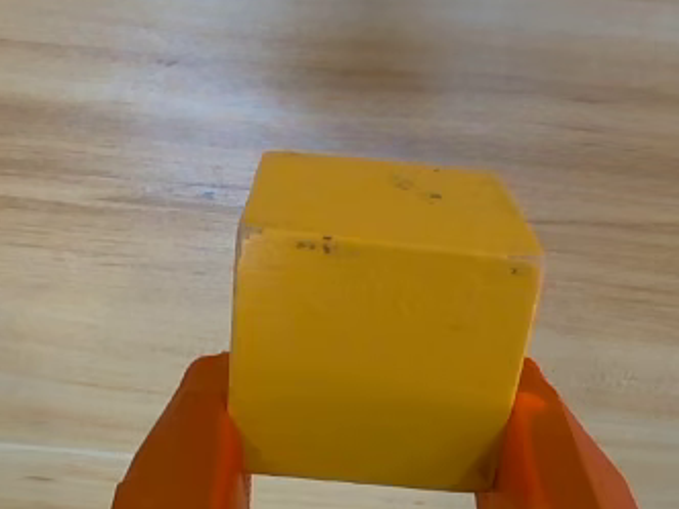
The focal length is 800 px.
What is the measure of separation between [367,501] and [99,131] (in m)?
0.160

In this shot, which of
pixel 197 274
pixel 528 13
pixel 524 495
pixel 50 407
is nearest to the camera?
pixel 524 495

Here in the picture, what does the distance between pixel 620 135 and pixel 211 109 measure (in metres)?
0.117

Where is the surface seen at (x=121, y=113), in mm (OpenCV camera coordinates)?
(-62, -40, 232)

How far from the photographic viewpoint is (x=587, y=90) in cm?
23.0

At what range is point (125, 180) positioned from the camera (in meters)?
0.240

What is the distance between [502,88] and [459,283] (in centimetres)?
13.1

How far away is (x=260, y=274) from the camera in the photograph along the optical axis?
113 millimetres

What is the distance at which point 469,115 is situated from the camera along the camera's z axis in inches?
9.17

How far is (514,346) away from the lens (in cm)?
11.7

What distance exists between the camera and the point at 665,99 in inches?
9.11

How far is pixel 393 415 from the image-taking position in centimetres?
12.1

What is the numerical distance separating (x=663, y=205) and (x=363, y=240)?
0.536ft

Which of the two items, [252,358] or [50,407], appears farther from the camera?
[50,407]

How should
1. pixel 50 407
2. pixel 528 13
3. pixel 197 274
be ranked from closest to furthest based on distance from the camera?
pixel 528 13, pixel 197 274, pixel 50 407

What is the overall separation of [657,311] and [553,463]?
16.6 centimetres

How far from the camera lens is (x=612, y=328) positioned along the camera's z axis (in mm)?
261

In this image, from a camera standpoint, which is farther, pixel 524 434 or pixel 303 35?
pixel 303 35

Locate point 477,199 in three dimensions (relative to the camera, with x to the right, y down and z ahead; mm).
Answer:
(22, -9, 131)

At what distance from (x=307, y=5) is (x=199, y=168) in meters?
0.055

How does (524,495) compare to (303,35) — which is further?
(303,35)

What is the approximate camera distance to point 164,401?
0.891 feet

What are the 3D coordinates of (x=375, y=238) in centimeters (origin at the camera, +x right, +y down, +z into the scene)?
(0.5, -0.2, 11.2)
